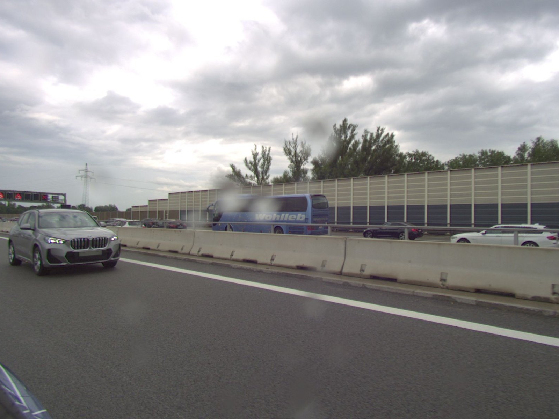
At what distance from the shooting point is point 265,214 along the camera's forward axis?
93.3ft

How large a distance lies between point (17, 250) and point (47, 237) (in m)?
0.79

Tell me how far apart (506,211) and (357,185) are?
14.0 m

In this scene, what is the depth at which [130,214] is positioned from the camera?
74586mm

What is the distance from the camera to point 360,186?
1468 inches

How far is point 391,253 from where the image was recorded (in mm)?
7111

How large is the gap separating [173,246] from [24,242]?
14.1 feet

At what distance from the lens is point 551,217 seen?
2609cm

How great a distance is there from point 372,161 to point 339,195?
1051 inches

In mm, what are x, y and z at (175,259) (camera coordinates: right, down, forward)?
(-3329, 1550, 11280)

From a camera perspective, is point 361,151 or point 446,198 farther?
point 361,151

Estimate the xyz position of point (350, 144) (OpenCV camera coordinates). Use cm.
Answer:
(1254, -1118, 6133)

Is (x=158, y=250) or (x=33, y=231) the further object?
(x=158, y=250)

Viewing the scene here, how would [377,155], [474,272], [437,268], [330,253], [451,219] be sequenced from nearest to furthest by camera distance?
[474,272], [437,268], [330,253], [451,219], [377,155]

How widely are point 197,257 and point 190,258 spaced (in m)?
0.45

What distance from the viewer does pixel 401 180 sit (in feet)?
112

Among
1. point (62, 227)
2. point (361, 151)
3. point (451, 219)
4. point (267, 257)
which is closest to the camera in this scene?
point (267, 257)

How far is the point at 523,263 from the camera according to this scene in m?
5.57

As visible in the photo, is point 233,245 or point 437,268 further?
point 233,245

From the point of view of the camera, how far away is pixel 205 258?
36.2 ft

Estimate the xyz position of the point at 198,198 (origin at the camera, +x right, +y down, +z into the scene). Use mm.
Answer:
(-13105, -1665, 56990)

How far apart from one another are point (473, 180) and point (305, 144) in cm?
3677

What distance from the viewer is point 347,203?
3818 cm
